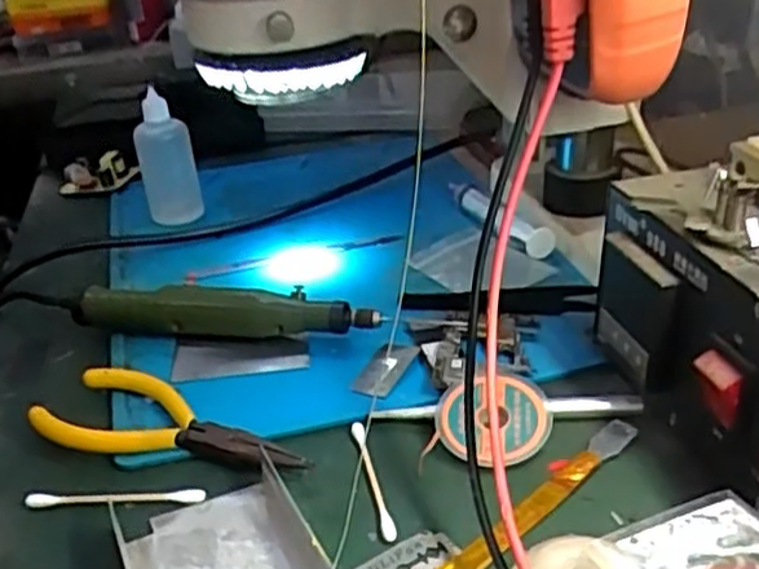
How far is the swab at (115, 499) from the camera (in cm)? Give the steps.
Edges: (23, 501), (207, 496)
Actual size parallel to the image plane ≈ 7.2 cm
Size in the image = √((207 − 23)² + (501 − 496)²) = 184 px
Focal length ≈ 840 px
Distance = focal length × actual size / size in the image = 840 × 7.2 / 184 = 32.9 cm
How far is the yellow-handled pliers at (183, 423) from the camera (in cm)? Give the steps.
Edges: (38, 434), (305, 459)
Actual size parallel to the image plane ≈ 11.4 cm
Size in the image = √((305 − 38)² + (459 − 434)²) = 268 px
Distance = focal length × actual size / size in the image = 840 × 11.4 / 268 = 35.7 cm
